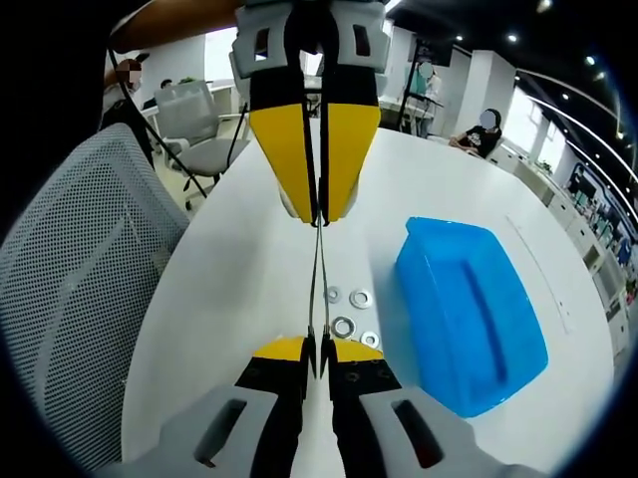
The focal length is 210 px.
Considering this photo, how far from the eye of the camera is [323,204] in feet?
0.27

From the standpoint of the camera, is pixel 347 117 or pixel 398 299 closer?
pixel 347 117

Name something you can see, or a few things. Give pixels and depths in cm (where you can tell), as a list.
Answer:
- tweezers (312, 289)
- blue container (469, 309): 16.9 cm

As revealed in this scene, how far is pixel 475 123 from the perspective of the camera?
264.7cm

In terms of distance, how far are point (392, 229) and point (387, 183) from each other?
121 millimetres

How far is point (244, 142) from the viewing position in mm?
1194

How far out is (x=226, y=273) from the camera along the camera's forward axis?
0.585ft

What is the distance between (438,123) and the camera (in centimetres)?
338.7

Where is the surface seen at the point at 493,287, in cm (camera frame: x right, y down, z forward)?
(18.5, 4.7, 16.6)

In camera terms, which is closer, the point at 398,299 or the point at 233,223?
the point at 398,299

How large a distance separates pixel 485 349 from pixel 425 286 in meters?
0.11

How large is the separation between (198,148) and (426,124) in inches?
88.70

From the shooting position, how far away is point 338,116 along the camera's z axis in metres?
0.07

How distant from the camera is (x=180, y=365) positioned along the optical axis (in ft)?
0.37

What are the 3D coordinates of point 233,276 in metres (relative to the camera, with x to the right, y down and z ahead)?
(-0.079, 0.030, 0.177)

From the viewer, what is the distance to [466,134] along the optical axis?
1.70 metres

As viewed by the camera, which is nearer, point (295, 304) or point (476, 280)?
point (295, 304)

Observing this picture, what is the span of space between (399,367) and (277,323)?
0.10 m
